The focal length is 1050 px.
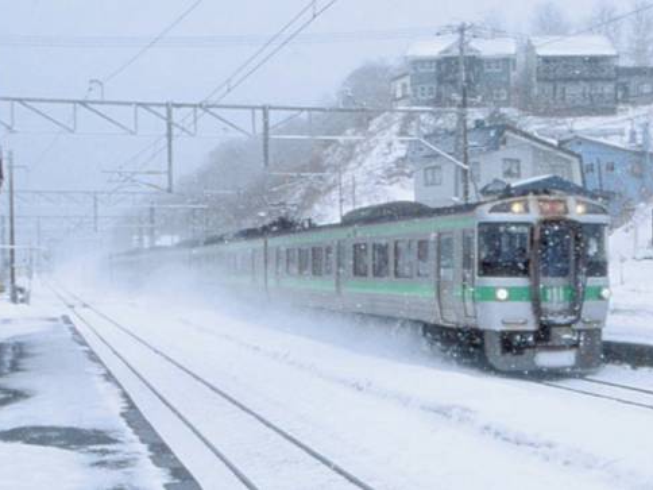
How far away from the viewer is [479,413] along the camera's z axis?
1188cm

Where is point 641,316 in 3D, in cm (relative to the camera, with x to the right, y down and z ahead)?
(756, 172, 2555)

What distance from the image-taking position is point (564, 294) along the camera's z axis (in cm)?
1696

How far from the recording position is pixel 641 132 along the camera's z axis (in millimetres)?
70074

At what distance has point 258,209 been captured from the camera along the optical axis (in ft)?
207

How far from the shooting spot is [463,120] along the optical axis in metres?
27.4

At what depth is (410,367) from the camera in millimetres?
17131

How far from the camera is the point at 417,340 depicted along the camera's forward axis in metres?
20.5

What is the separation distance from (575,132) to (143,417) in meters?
53.4

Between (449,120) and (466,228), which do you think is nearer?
(466,228)

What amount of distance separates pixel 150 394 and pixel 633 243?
2938 cm

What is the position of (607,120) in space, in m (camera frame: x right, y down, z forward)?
(20.76, -9.16, 78.52)

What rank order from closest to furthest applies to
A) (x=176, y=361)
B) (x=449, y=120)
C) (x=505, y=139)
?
(x=176, y=361) < (x=505, y=139) < (x=449, y=120)

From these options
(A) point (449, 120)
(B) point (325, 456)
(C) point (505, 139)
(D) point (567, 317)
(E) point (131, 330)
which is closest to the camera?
(B) point (325, 456)

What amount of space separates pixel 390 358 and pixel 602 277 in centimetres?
499

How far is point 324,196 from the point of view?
7591 centimetres

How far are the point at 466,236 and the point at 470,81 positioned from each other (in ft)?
166

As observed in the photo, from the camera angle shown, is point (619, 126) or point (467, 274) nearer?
point (467, 274)

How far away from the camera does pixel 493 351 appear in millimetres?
16969

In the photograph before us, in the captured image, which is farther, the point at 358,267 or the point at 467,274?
the point at 358,267

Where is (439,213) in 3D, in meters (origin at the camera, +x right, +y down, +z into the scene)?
(1.97, -0.54, 18.49)

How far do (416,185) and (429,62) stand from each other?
24365 millimetres

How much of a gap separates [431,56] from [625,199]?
25.5 meters
